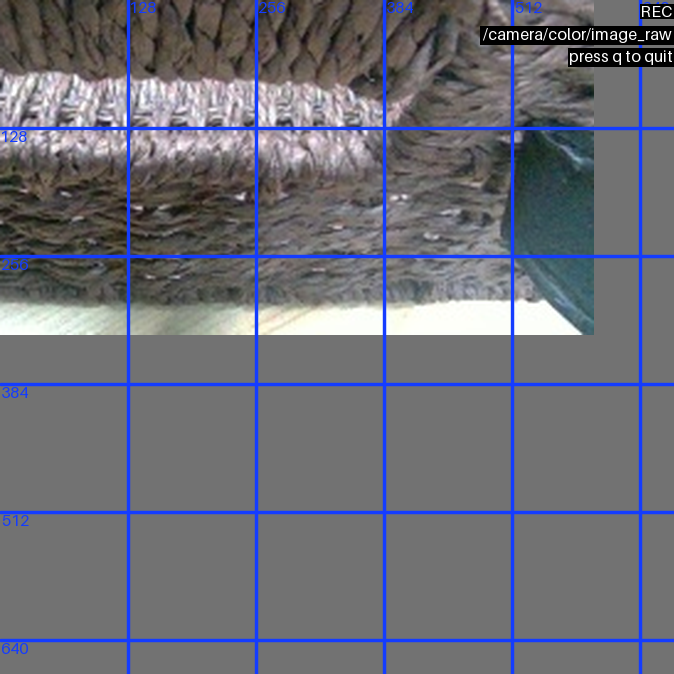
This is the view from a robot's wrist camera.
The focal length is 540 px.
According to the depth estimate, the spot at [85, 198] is 10 cm from the camera.
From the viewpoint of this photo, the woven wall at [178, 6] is 6 cm away.
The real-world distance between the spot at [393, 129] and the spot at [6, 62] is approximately 6 cm.
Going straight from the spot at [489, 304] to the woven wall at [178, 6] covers 14 cm.
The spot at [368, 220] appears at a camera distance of 11 cm.
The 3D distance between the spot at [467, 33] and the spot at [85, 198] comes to 7 cm.
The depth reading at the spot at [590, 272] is 8 cm.
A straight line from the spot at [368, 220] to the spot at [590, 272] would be 4 cm long.
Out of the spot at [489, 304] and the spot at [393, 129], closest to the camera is the spot at [393, 129].
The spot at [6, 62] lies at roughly 6 cm from the camera.
